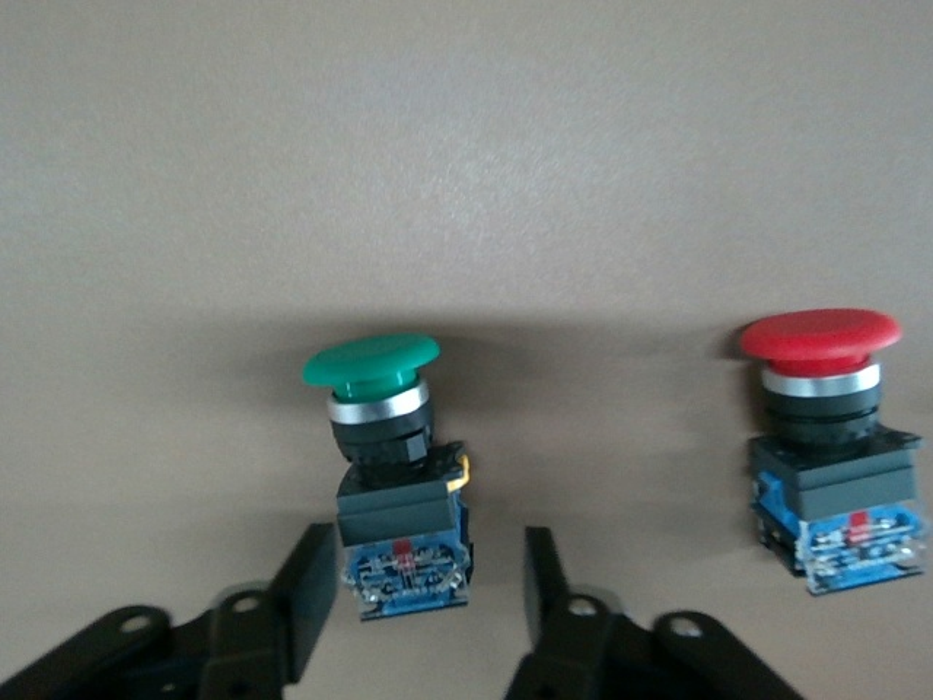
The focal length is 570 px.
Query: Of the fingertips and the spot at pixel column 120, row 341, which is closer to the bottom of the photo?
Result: the fingertips
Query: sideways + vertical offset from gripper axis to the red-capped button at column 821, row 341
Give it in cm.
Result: 11 centimeters to the right, 6 centimeters up
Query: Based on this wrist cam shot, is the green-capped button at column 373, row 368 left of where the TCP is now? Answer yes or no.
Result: yes
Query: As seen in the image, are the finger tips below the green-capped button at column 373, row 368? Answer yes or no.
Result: yes
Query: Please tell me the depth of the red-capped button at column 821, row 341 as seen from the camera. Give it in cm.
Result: 15 centimeters
